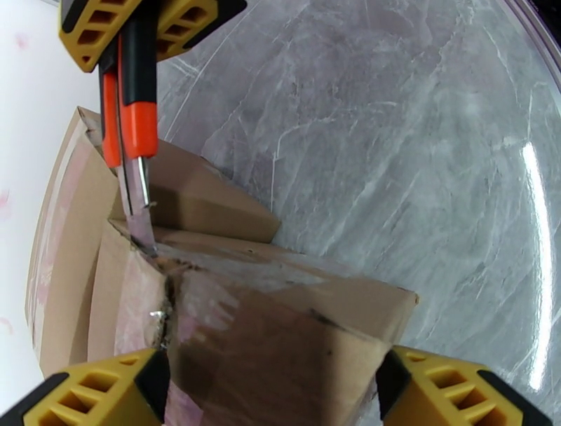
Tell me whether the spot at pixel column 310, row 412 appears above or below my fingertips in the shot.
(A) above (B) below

(B)

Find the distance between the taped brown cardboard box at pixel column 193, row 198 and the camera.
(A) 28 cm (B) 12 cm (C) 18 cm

(C)

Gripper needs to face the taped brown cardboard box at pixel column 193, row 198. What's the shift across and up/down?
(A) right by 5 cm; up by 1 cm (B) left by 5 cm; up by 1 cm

(B)

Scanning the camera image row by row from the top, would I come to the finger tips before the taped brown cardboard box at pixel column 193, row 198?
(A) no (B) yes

(A)

